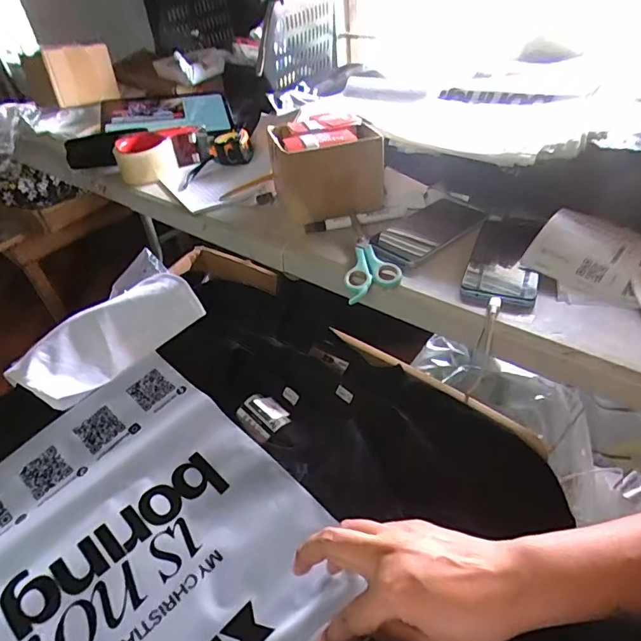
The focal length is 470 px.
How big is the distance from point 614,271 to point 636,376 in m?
0.14

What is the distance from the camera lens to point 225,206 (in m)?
0.72

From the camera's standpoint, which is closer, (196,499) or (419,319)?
(196,499)

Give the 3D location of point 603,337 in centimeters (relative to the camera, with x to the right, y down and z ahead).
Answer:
(26.5, 1.6, 44.3)

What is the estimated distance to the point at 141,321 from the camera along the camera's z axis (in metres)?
0.53

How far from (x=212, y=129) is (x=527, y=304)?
0.74 meters

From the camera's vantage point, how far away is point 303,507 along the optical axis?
406mm

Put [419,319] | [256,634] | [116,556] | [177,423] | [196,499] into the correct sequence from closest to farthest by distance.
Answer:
[256,634] → [116,556] → [196,499] → [177,423] → [419,319]

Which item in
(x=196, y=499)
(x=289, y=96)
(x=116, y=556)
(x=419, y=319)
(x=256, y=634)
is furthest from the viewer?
(x=289, y=96)

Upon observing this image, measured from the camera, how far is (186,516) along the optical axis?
0.41 metres

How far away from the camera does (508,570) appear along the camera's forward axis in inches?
11.59

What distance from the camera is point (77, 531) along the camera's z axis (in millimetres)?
392

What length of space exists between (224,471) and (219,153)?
617 millimetres

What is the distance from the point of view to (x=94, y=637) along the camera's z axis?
1.121 ft

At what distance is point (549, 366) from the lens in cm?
44.2

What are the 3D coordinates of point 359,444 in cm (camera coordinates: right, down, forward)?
(3.7, 11.7, 44.5)

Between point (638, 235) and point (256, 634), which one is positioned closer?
point (256, 634)

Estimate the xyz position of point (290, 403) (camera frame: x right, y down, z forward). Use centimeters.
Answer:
(-3.1, 8.6, 48.9)

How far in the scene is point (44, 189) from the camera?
4.382ft

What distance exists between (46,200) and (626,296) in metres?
1.47

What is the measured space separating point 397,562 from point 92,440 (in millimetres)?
319

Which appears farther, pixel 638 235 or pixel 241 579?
pixel 638 235

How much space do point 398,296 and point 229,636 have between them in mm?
349
